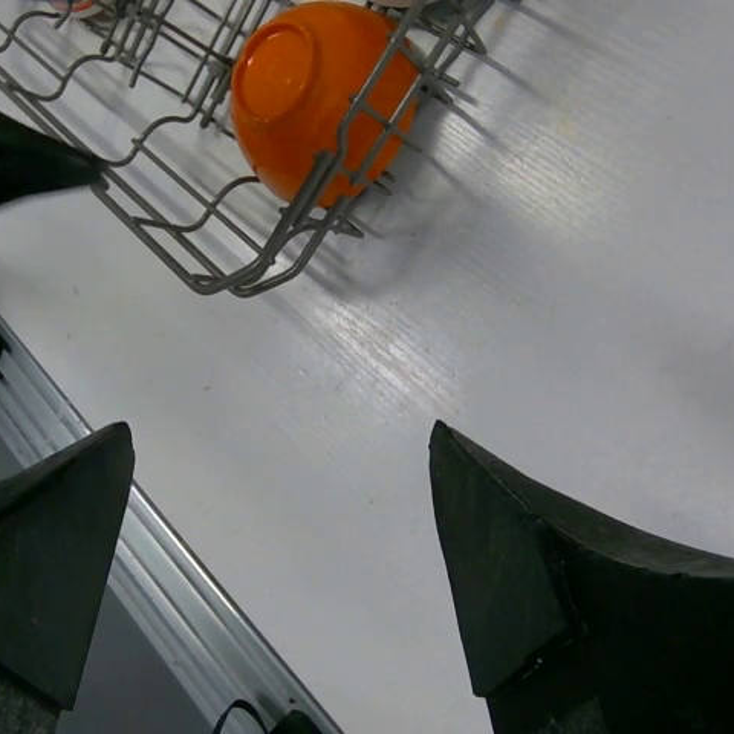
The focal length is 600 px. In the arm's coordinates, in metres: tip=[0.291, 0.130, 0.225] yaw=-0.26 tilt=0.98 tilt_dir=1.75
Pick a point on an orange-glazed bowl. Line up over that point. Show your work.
Orange-glazed bowl: at (306, 61)
Going straight down, the gripper lands at: (502, 388)
Offset right in the image ≈ -0.080 m
Offset up in the image ≈ 0.168 m
Image right, in the arm's axes = (cos(yaw), sin(yaw)) = (cos(-0.26), sin(-0.26)) = (0.966, -0.257)
Image up, in the arm's axes = (-sin(yaw), cos(yaw)) = (0.257, 0.966)
Move = offset right × image right + offset up × image up = -0.080 × (0.966, -0.257) + 0.168 × (0.257, 0.966) = (-0.034, 0.183) m
Goal = tip + move = (0.291, 0.130) + (-0.034, 0.183) = (0.257, 0.313) m
Length of the move = √((-0.034)² + 0.183²) = 0.186 m
Lined up before moving (within 0.02 m)? 0.186 ≥ 0.02, so no
